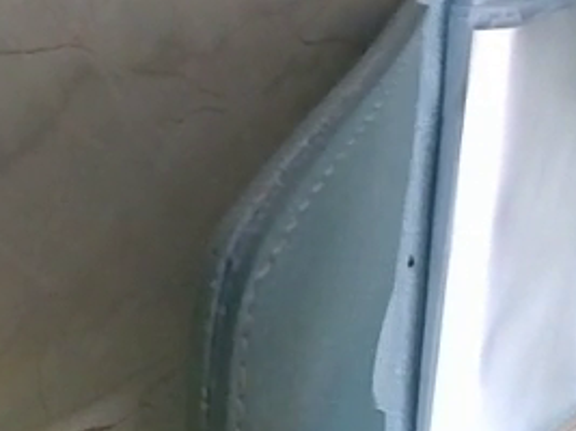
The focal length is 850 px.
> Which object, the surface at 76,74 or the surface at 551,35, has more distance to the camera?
the surface at 551,35
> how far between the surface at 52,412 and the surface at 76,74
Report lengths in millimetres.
42 mm
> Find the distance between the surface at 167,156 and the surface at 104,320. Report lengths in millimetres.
21 mm
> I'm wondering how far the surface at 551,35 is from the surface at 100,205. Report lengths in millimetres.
77 mm
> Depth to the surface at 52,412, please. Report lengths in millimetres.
102 mm
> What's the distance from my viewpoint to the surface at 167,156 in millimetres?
98 mm
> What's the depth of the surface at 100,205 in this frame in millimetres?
95 mm
